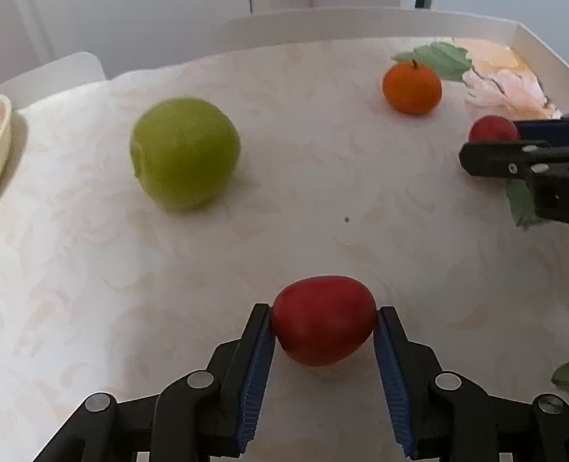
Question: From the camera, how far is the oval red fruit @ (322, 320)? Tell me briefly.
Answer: Somewhere near 0.102 m.

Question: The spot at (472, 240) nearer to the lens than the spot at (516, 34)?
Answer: yes

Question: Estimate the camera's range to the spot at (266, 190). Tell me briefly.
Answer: About 0.178 m from the camera.

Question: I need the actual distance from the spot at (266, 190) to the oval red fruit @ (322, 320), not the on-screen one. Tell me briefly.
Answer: Roughly 0.092 m in a straight line.

